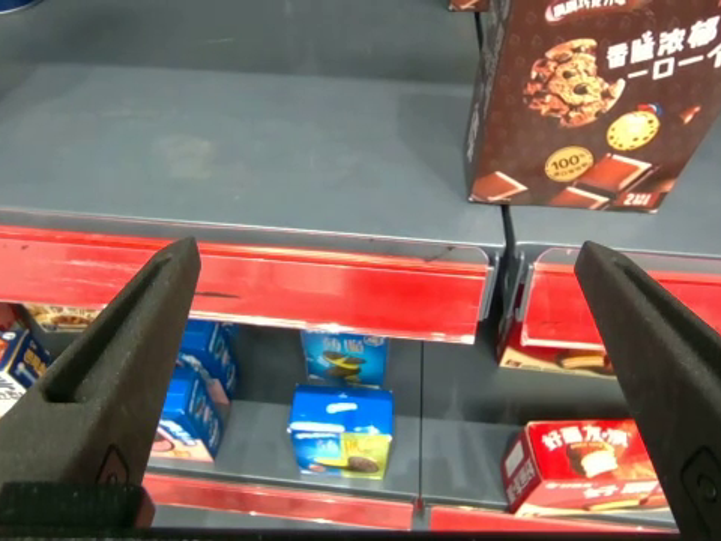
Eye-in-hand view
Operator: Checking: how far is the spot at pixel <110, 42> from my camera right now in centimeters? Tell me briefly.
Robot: Estimated at 35 centimeters.
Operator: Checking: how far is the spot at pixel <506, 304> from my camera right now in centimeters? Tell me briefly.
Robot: Estimated at 24 centimeters.
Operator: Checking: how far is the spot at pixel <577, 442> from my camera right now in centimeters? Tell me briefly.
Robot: Estimated at 48 centimeters.
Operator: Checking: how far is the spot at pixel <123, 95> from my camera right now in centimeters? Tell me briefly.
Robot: Estimated at 31 centimeters.
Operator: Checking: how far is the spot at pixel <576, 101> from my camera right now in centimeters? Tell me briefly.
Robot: Estimated at 20 centimeters.
